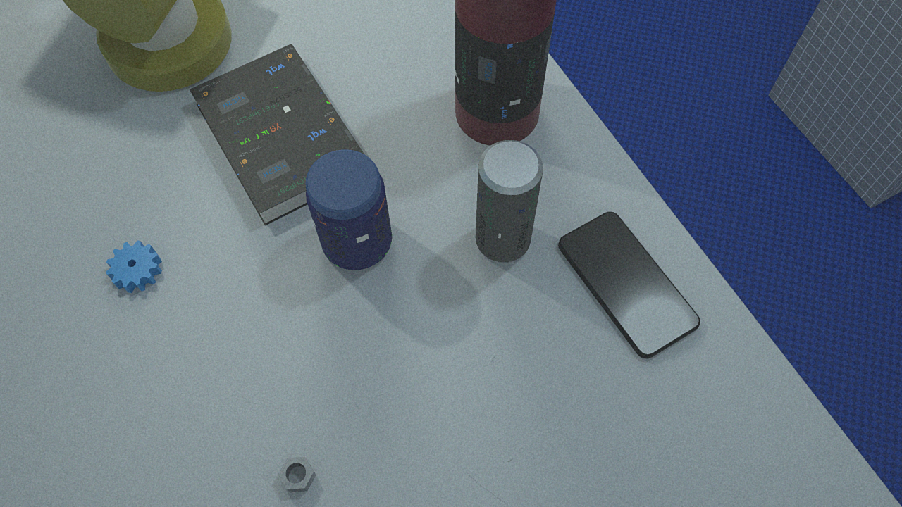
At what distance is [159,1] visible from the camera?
2.519 feet

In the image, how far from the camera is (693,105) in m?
1.965

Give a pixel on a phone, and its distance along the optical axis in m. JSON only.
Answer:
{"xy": [628, 284], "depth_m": 0.757}

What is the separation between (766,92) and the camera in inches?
77.97

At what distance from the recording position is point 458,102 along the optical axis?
2.677ft

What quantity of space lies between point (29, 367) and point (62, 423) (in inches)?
2.56

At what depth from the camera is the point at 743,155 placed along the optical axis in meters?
1.901

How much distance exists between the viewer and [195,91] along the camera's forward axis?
2.751 feet

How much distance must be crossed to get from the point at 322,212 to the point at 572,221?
25.2cm

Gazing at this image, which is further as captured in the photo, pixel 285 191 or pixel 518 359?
pixel 285 191

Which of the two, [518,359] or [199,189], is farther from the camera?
[199,189]

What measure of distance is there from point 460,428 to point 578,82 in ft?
4.735

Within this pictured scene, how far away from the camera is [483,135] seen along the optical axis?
2.704 ft

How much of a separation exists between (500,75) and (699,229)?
1.196m

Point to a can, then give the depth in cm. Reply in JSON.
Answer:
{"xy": [507, 199], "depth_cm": 66.7}

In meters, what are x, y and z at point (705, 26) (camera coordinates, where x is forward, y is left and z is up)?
(2.075, -0.646, 0.576)

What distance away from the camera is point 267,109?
82.8 cm

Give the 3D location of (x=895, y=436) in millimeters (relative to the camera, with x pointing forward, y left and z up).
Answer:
(1606, -872, -359)

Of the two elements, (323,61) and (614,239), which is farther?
(323,61)
